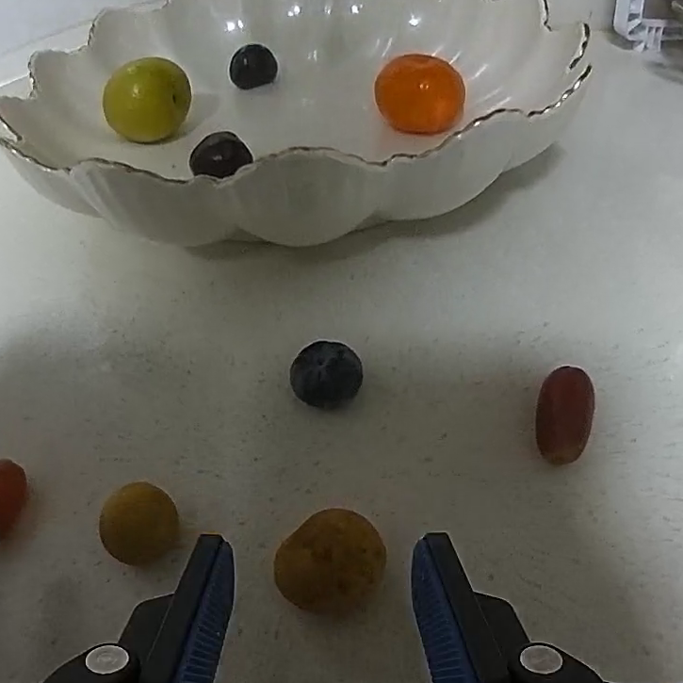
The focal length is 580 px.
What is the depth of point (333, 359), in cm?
17.9
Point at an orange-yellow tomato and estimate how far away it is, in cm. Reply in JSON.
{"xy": [420, 91], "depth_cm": 24.7}
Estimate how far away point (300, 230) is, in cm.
18.9
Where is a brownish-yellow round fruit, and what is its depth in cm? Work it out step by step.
Pixel: (326, 568)
Opposite edges: (292, 602), (370, 524)
Size in pixels = sqrt((370 - 292)^2 + (602 - 524)^2) = 110 px
True size ≈ 2.7 cm
Distance = focal length * true size / size in pixels = 580 * 2.7 / 110 = 14.2 cm
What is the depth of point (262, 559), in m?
0.156
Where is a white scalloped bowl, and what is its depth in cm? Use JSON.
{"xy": [332, 172], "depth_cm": 15.7}
